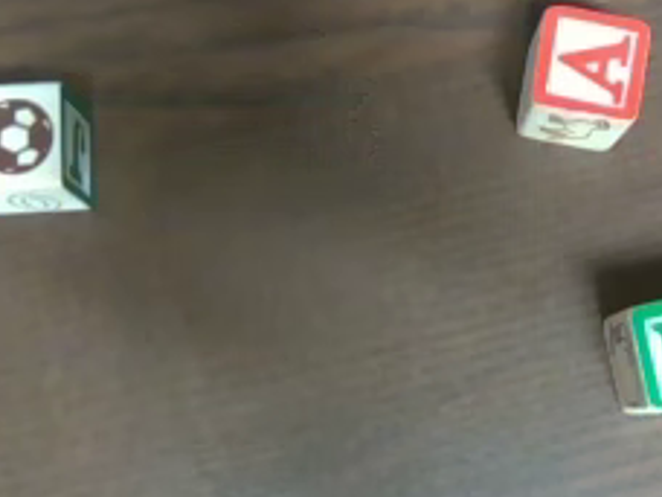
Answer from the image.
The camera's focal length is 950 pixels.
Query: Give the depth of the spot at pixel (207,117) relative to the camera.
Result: Approximately 29.5 cm
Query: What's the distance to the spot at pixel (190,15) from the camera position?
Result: Approximately 30.1 cm
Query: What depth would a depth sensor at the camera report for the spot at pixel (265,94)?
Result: Approximately 29.5 cm
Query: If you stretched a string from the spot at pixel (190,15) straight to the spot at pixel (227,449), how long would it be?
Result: Approximately 13.3 cm
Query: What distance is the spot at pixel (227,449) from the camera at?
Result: Approximately 27.6 cm
